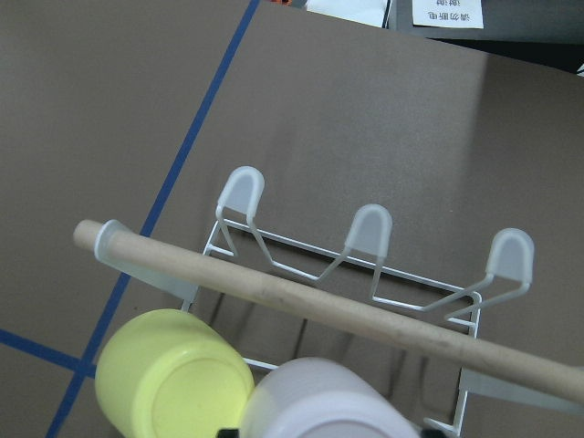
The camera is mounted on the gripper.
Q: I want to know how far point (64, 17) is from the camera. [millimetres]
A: Approximately 458 mm.
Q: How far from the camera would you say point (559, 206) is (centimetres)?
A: Estimated at 37 cm.
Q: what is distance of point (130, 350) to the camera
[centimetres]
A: It's 21 cm away.
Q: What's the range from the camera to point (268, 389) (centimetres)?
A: Close to 17 cm.
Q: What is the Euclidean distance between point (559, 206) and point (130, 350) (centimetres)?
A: I'd say 37 cm.
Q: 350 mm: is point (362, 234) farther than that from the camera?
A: no
